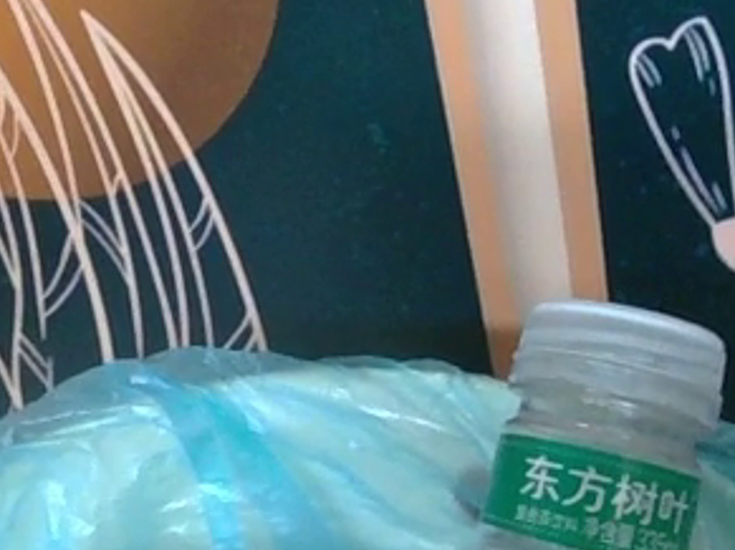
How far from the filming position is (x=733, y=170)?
0.305 m

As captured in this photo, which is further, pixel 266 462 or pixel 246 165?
pixel 246 165

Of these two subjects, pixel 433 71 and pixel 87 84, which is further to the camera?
pixel 87 84

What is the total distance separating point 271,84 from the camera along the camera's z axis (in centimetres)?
33.2

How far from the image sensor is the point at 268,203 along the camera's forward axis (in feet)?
1.185

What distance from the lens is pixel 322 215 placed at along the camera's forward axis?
357 mm

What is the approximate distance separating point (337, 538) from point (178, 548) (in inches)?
1.80

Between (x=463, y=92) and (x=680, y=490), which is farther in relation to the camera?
(x=463, y=92)

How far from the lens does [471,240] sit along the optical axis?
1.131 feet

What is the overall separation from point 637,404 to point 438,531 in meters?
0.089

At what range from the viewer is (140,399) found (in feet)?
0.870

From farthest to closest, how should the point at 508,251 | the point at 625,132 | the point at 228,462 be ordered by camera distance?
the point at 508,251, the point at 625,132, the point at 228,462

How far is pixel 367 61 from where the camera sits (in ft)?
1.042

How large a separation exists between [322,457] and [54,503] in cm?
7.4

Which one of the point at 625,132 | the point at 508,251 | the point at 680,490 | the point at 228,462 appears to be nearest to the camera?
the point at 680,490

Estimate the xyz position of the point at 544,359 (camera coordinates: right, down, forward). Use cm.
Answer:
(3.5, 1.7, 20.8)

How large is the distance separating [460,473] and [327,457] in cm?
3.8

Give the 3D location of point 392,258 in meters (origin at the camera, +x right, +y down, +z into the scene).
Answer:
(0.008, -0.006, 0.359)

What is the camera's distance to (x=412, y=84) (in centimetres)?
31.8

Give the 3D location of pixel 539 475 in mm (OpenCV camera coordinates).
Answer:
(33, 39, 198)

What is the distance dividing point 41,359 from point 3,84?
0.460ft

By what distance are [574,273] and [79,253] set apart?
0.648ft

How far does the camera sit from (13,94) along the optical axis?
36.6 cm
